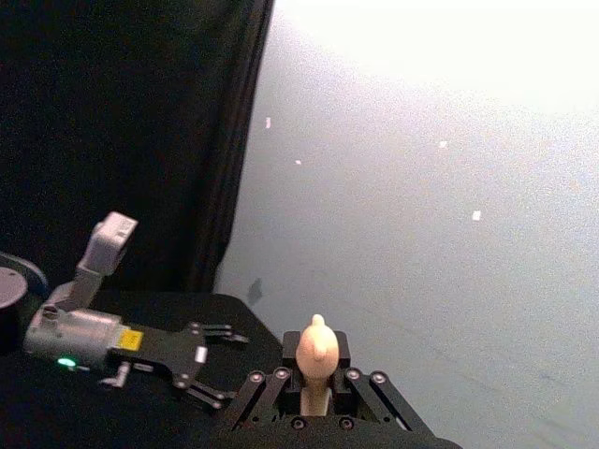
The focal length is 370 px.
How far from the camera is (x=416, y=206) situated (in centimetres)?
53.3

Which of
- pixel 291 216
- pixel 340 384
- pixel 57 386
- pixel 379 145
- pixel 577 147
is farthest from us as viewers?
pixel 291 216

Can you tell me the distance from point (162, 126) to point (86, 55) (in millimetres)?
216

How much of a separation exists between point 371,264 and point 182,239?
624 mm

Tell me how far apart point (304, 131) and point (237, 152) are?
0.277m

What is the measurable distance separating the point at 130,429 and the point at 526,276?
19.53 inches

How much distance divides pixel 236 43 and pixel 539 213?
855 mm

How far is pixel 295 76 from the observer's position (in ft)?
2.797

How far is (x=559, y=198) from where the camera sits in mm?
384

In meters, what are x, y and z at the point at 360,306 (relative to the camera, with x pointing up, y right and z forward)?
(-0.133, 0.103, 0.598)

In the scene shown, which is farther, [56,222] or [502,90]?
[56,222]

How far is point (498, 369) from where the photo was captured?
0.414 metres

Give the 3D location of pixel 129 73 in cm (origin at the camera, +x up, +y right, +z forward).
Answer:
(35.8, -39.7, 86.5)

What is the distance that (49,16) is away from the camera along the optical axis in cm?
75.8

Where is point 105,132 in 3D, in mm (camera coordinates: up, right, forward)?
(220, -457, 870)

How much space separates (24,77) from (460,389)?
3.211 ft

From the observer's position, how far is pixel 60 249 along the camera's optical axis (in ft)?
2.899

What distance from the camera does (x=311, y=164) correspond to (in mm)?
759

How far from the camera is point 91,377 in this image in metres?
0.514

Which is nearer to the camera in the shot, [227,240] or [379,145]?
[379,145]

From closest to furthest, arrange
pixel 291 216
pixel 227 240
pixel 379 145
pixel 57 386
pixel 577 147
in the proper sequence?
pixel 577 147 → pixel 57 386 → pixel 379 145 → pixel 291 216 → pixel 227 240

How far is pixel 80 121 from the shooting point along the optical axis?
32.98 inches

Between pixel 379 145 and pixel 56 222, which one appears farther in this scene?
pixel 56 222
